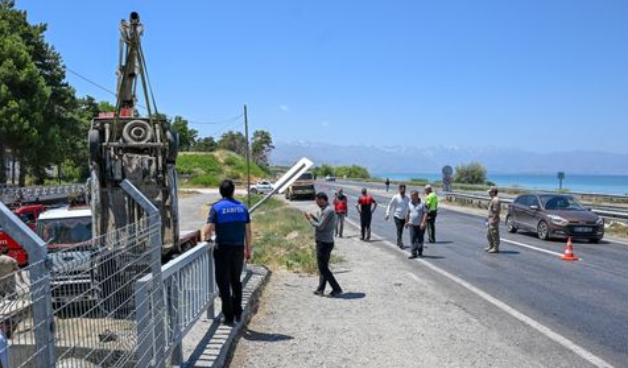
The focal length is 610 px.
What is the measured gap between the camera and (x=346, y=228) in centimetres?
2527

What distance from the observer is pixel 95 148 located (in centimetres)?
1136

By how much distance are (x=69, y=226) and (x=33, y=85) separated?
25.0m

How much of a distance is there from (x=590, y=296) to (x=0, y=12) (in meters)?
39.4

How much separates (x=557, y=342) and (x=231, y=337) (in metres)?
4.07

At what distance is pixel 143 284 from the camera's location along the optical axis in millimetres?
4531

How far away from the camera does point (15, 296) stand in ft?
8.13

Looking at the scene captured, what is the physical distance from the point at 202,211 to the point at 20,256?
26079 millimetres

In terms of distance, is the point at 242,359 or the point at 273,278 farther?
the point at 273,278

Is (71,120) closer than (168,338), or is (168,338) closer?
(168,338)

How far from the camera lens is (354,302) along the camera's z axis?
409 inches

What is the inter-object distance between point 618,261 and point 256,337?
11.1 meters

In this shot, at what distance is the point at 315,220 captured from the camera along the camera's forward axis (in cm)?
1160

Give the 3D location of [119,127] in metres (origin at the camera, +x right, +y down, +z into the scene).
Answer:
(-3.86, -1.12, 11.99)

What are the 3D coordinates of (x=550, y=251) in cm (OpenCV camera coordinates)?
(654, 187, 1736)

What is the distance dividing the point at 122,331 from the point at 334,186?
234 ft

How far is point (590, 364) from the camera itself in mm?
6901

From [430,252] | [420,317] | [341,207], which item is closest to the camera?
[420,317]

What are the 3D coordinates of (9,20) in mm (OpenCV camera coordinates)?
(-20233, -10894, 40042)

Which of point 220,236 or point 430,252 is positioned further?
point 430,252

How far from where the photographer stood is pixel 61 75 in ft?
145

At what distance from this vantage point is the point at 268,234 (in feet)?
69.4

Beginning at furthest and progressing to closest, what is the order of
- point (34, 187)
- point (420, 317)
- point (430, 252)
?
1. point (34, 187)
2. point (430, 252)
3. point (420, 317)
